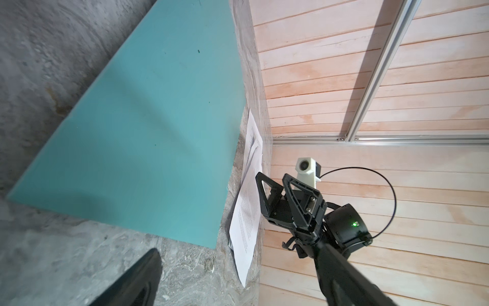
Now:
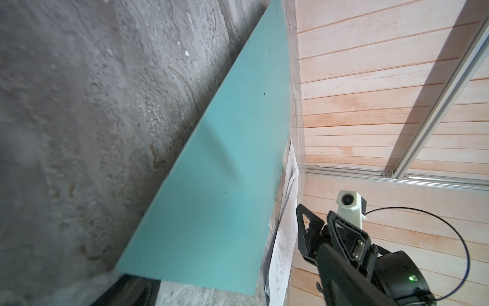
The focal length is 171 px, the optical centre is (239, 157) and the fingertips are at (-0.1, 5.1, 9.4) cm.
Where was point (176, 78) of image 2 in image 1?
[73, 19]
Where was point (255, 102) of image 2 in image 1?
[190, 61]
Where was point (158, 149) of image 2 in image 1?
[60, 94]
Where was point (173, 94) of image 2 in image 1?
[71, 37]
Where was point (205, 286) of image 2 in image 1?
[149, 233]
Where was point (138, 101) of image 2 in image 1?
[18, 37]
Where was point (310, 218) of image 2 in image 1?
[271, 185]
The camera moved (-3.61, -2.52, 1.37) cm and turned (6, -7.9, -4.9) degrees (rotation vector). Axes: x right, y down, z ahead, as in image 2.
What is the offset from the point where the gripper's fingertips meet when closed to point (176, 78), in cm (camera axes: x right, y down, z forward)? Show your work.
In image 1: (73, 19)
Lens distortion: small
Corrected for the turn = (73, 19) rotated by (-6, 7.9, 4.9) degrees = (132, 48)
Disparity in x = 132 - 176 = -44 px
Pixels from centre = 132 - 239 = -107 px
Depth = (focal length · move right - pixels from centre · move ahead) / disparity = (171 · (-3.61) - (-107) · 1.37) / (-44) = (-617.31 - (-146.59)) / (-44) = -470.72 / (-44) = 10.7 cm
Right of the camera ≈ -3.9 cm
Down from the camera ≈ -4.6 cm
Offset = (right, down, depth) - fingertips = (-3.9, -4.6, 10.7) - (-0.1, 5.1, 9.4) = (-3.8, -9.7, 1.3) cm
Would the fingertips close on that exact spot? no
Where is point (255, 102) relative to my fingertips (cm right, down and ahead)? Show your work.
In image 1: (190, 61)
Lens distortion: small
Corrected for the turn = (190, 61) rotated by (-6, 7.9, 4.9) degrees = (223, 83)
Disparity in x = 223 - 255 = -32 px
Pixels from centre = 223 - 239 = -16 px
Depth = (focal length · move right - pixels from centre · move ahead) / disparity = (171 · (-3.61) - (-16) · 1.37) / (-32) = (-617.31 - (-21.92)) / (-32) = -595.39 / (-32) = 18.6 cm
Right of the camera ≈ 1.7 cm
Down from the camera ≈ -5.5 cm
Offset = (right, down, depth) - fingertips = (1.7, -5.5, 18.6) - (-0.1, 5.1, 9.4) = (1.8, -10.6, 9.2) cm
Would the fingertips close on that exact spot? no
